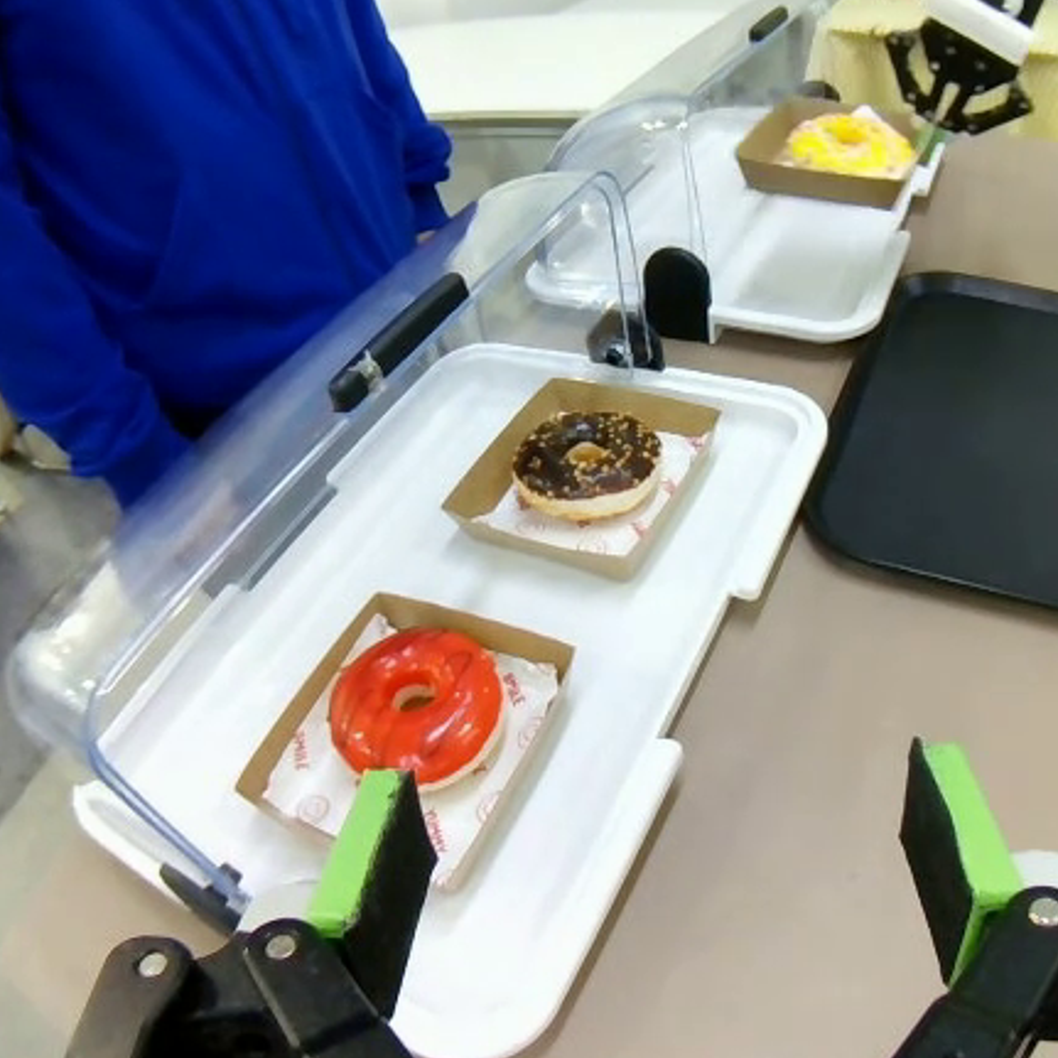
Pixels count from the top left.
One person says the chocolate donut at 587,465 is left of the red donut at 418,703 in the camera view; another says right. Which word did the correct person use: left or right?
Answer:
Right.
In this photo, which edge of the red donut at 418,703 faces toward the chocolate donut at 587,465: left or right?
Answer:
Right.
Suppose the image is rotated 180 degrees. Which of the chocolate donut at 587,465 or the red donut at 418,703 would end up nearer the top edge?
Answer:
The red donut.
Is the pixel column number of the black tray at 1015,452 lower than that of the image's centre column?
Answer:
No.
